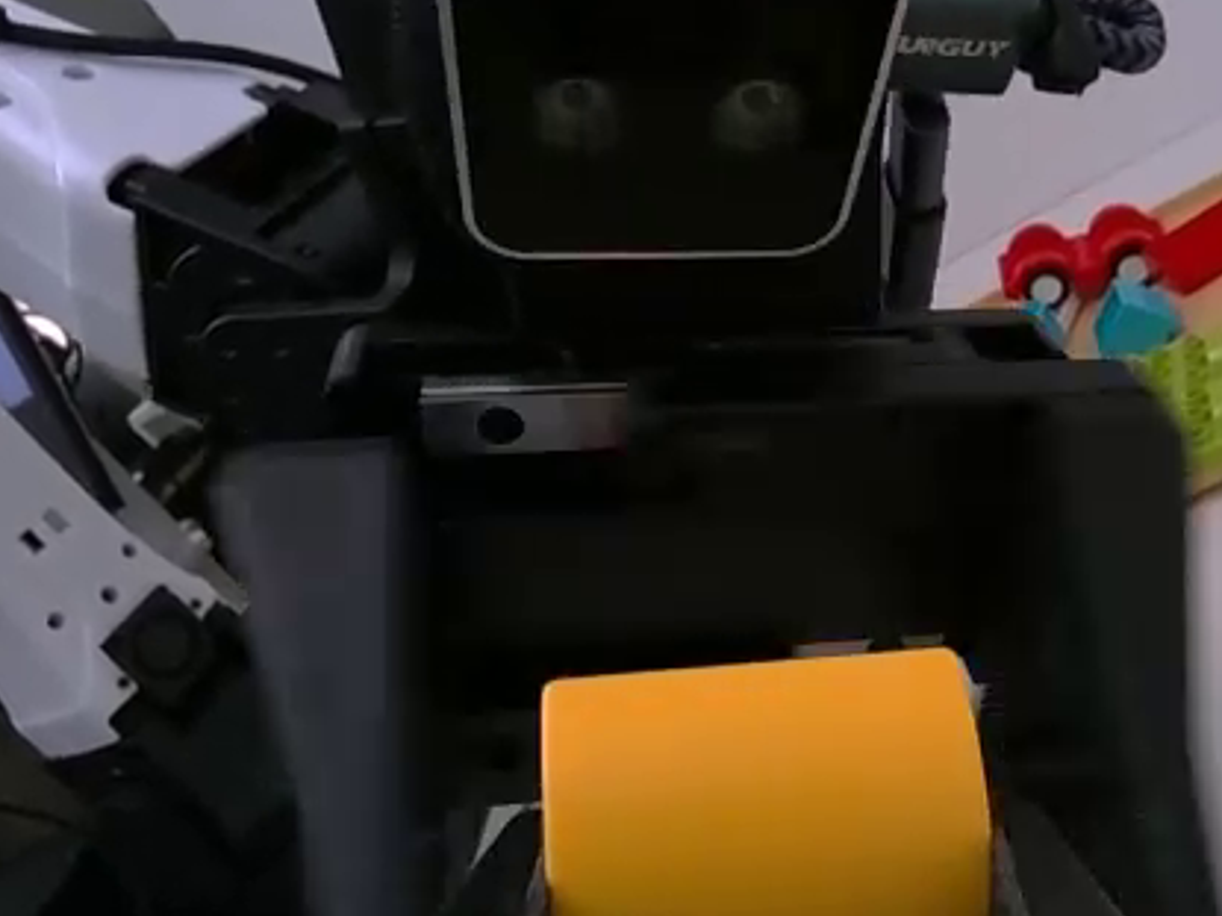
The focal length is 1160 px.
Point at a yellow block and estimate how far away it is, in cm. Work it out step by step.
Pixel: (764, 829)
Edges: (553, 910), (989, 892)
Apparent size = √((989 - 553)² + (910 - 892)²) = 436 px
Real size ≈ 3.0 cm
Distance from the camera = focal length · real size / apparent size = 1160 · 3.0 / 436 = 8.0 cm
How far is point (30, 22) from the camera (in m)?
0.260
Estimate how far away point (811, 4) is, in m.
0.105
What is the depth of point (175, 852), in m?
0.403
